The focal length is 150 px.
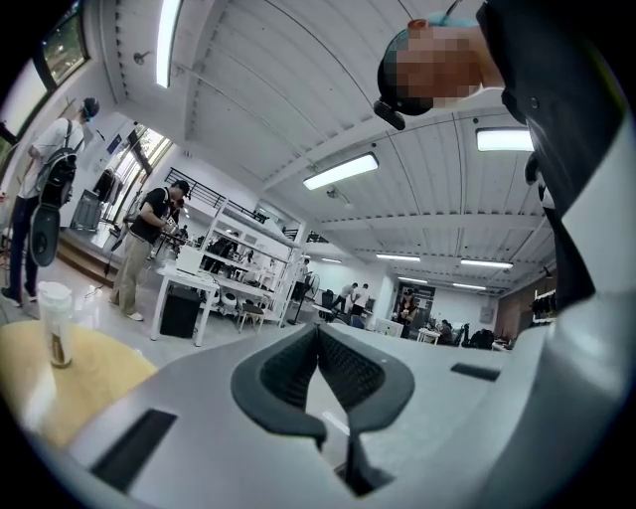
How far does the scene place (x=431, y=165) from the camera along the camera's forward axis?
1.494m

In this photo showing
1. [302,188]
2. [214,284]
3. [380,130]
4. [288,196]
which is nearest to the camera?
[380,130]

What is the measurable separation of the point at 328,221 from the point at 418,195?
8.213ft

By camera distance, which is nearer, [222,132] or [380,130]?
[380,130]

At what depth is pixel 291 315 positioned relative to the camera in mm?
3902

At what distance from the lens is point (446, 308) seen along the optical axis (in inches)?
180.69

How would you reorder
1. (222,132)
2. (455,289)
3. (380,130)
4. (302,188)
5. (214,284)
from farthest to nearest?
1. (455,289)
2. (302,188)
3. (222,132)
4. (214,284)
5. (380,130)

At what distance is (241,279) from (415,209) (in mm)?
6129

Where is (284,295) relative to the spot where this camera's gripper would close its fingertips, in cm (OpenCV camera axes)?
(-81.8, 106.5, 355.5)

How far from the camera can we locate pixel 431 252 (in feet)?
12.053

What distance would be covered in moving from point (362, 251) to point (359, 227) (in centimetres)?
157.2

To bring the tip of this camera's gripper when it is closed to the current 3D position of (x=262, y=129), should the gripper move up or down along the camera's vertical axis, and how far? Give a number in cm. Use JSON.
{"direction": "up", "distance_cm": 182.4}

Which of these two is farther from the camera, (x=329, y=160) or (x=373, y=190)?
(x=373, y=190)

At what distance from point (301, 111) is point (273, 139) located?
70.6 centimetres

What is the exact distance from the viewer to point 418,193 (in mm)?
2052

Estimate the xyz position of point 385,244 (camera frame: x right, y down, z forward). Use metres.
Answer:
(2.064, -0.227, 4.314)

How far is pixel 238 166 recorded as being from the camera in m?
2.753

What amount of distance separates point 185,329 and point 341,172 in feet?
8.608

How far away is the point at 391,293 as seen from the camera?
5.123m

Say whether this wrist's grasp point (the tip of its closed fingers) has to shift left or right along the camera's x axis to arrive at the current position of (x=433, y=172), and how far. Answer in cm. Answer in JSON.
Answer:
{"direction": "right", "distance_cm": 155.0}

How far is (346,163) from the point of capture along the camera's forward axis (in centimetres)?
157.5

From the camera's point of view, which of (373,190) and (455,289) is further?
(455,289)

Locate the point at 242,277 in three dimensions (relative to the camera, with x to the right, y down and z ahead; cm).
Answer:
(-300.3, 107.4, 571.7)

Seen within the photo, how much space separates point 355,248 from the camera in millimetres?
5060

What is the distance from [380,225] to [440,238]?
59.05 inches

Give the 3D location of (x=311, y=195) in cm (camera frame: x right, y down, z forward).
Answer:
(-11.5, -123.2, 317.2)

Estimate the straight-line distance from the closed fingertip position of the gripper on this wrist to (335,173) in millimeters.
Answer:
1986
